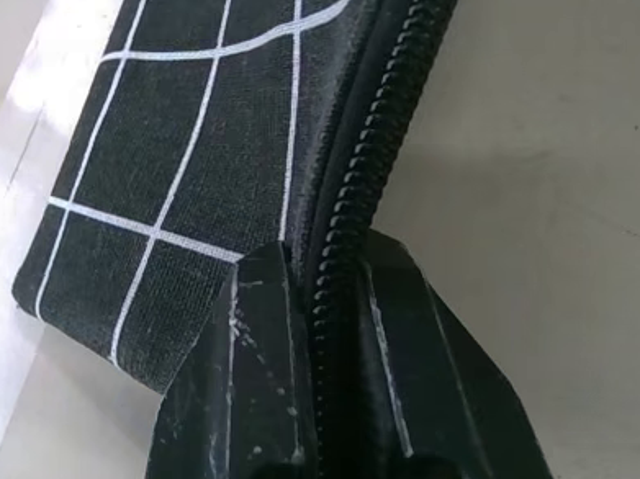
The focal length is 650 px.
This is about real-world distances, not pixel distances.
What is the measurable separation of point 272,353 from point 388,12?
0.128 ft

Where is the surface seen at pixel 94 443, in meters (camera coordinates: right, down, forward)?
(-0.050, 0.046, 0.140)

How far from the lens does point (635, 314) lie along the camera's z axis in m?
0.104

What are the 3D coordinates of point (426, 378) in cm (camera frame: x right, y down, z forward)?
(1.0, 1.3, 6.4)

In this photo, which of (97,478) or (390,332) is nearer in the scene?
(390,332)

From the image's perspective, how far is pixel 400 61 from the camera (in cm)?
7.0

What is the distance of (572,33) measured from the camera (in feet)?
0.407

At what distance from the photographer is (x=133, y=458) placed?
0.440 ft

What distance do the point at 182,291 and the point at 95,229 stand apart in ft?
0.135

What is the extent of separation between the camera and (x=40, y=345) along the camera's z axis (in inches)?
6.23

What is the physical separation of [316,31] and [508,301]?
54 mm

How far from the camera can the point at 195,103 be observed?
12.9 centimetres

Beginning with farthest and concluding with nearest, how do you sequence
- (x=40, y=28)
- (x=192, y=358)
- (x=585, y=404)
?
1. (x=40, y=28)
2. (x=585, y=404)
3. (x=192, y=358)

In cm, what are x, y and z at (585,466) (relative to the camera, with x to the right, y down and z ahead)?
(3.8, 3.3, 9.9)

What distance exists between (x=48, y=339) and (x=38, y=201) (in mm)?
43

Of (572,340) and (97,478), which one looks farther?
(97,478)

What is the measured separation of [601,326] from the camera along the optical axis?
105 mm

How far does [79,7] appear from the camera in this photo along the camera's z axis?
0.666ft

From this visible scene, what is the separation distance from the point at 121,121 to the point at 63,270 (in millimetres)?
39

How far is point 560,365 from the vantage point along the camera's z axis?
0.344 ft

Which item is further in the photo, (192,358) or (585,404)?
(585,404)

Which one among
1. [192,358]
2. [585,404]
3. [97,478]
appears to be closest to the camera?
[192,358]

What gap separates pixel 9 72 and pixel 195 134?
0.121m
